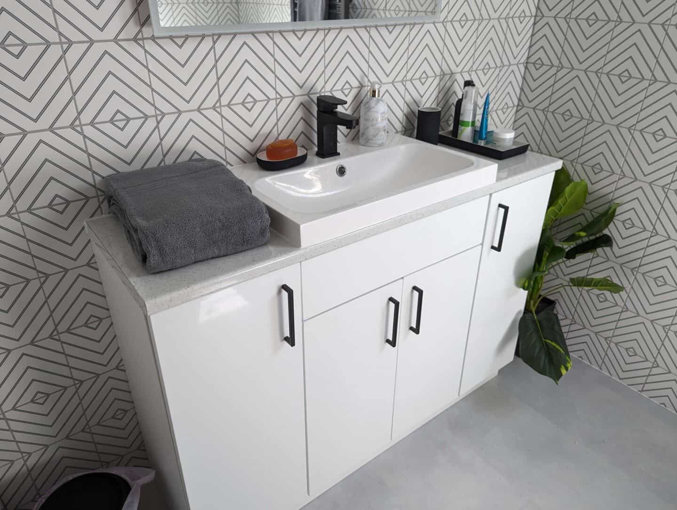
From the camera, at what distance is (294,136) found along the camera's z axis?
167 centimetres

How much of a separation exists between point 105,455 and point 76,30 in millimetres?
1233

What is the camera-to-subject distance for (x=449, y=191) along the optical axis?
1.49 meters

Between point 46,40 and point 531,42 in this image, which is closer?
point 46,40

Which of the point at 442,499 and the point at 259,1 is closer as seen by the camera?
the point at 259,1

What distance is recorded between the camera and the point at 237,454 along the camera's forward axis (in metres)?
1.33

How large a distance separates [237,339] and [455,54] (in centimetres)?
140

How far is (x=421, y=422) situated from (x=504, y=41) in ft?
5.06

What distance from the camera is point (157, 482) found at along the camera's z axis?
164 centimetres

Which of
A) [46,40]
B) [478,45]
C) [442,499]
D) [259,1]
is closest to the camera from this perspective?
[46,40]

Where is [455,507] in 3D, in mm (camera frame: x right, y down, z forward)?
(381, 823, 1688)

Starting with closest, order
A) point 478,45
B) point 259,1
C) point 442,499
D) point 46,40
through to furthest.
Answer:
point 46,40 → point 259,1 → point 442,499 → point 478,45

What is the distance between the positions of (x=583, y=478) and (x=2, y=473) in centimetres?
183

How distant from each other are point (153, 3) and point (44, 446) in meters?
1.25

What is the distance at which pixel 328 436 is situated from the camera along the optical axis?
5.15 ft

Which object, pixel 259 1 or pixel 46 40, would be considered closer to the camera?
pixel 46 40

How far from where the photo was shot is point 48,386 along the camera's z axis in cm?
143

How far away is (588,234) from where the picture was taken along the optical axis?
6.66ft

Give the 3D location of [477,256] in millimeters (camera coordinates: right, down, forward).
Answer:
(465, 6, 1735)

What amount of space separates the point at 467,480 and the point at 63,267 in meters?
1.44

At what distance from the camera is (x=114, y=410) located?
1589 mm

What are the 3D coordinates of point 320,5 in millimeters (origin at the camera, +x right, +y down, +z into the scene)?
(-53, -730, 1521)

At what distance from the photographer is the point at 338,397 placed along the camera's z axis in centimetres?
152
